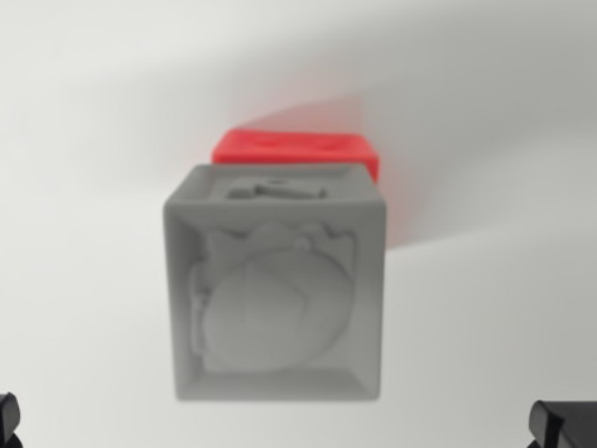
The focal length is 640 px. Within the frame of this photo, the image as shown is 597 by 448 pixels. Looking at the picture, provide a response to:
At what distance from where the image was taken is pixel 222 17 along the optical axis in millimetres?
246

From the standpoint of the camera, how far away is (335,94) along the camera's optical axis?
254 mm

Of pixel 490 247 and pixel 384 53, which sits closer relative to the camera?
pixel 384 53

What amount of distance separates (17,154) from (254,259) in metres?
0.15

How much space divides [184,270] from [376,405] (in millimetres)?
162

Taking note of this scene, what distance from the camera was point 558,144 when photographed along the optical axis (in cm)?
25.9

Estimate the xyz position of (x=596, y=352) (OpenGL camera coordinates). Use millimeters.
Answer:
(131, -57, -283)

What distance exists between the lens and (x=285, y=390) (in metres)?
0.17

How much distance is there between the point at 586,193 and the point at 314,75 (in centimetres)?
12.0

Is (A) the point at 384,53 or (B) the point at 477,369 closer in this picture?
(A) the point at 384,53

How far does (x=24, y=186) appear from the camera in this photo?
0.26 m

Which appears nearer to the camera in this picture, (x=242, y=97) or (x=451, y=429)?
(x=242, y=97)

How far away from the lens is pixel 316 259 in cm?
16.1

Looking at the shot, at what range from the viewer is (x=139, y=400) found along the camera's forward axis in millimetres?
289

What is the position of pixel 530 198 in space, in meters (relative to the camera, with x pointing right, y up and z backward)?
(0.095, 0.010, -0.265)

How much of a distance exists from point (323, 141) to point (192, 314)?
107 mm

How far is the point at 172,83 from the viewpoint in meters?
0.25

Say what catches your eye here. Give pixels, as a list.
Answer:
- red cube [303,149]
